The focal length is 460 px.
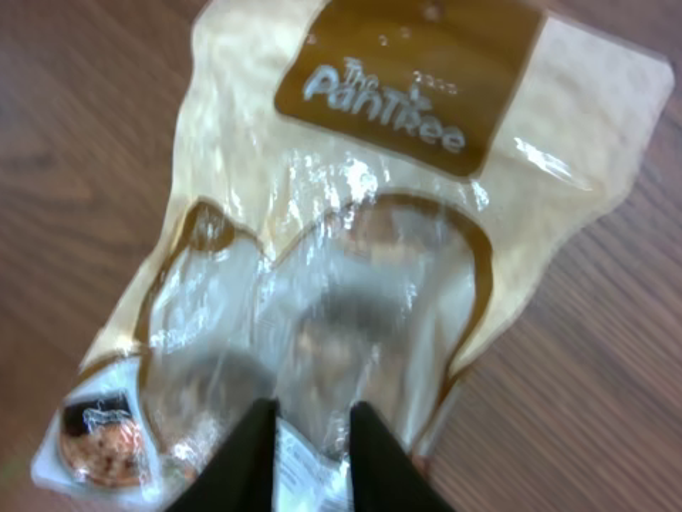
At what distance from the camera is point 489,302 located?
0.16 meters

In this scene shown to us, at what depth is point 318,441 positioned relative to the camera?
159mm

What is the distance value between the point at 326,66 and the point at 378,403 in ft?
0.37

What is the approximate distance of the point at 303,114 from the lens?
0.488 ft

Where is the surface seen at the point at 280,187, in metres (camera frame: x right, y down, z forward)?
(-0.021, -0.024, 0.157)

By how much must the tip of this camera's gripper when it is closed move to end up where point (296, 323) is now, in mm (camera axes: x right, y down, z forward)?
(-10, -11, 64)

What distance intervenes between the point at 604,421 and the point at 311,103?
0.486 feet

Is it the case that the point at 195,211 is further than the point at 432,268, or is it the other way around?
the point at 195,211

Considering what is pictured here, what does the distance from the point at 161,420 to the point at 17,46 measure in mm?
174

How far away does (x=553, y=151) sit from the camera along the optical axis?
0.475ft

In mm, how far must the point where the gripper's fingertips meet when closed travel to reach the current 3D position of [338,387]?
63

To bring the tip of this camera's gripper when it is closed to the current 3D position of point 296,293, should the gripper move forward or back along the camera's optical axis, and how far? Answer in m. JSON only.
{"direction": "forward", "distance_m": 0.063}

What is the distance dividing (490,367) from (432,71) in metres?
0.10

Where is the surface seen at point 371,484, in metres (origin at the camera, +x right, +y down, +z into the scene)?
(0.004, 0.031, 0.063)

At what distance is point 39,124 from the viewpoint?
19.7 centimetres

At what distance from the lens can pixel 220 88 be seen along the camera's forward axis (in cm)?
16.3

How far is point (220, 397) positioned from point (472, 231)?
105 mm

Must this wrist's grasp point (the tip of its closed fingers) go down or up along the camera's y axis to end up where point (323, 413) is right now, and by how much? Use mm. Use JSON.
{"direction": "down", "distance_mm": 20}

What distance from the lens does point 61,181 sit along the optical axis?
0.20 metres

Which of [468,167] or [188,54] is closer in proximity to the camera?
[468,167]

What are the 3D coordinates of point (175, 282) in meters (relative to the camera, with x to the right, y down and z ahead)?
(-0.063, 0.010, 0.173)

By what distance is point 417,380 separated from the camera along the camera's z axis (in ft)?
0.52

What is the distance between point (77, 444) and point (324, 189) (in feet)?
0.45

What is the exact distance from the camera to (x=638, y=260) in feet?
0.51

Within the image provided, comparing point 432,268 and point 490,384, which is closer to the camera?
point 432,268
